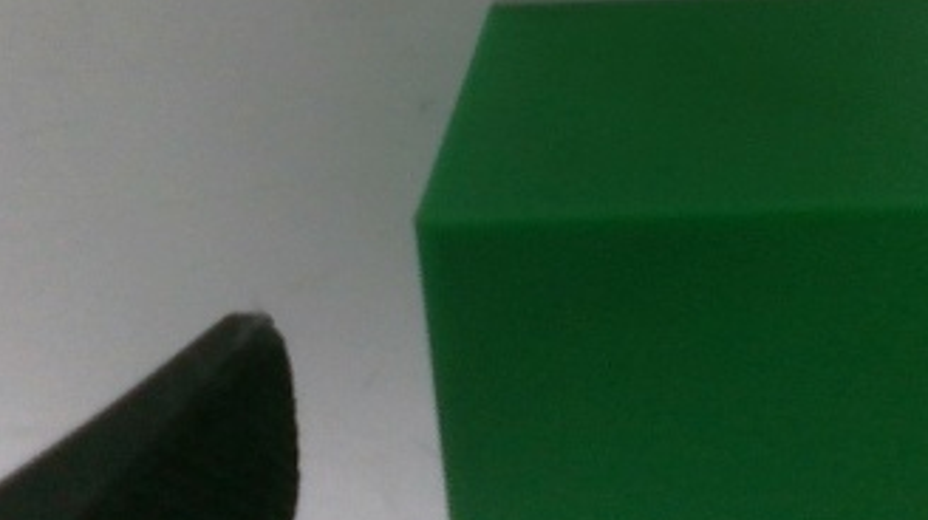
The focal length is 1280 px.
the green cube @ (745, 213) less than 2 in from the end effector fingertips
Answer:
yes
